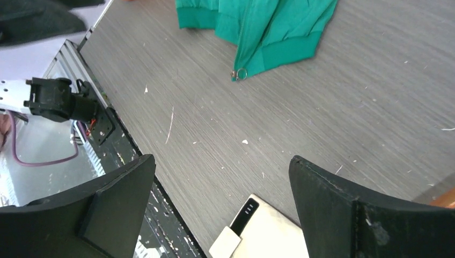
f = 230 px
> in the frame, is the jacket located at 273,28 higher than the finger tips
Yes.
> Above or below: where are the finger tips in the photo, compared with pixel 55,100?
The finger tips appear below pixel 55,100 in the photo.
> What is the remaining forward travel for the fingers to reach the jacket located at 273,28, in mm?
The gripper's remaining advance to be level with the jacket located at 273,28 is 296 mm.
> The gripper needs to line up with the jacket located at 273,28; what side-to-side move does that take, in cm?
The sideways correction needed to align the end effector with the jacket located at 273,28 is 8.6 cm to the right.
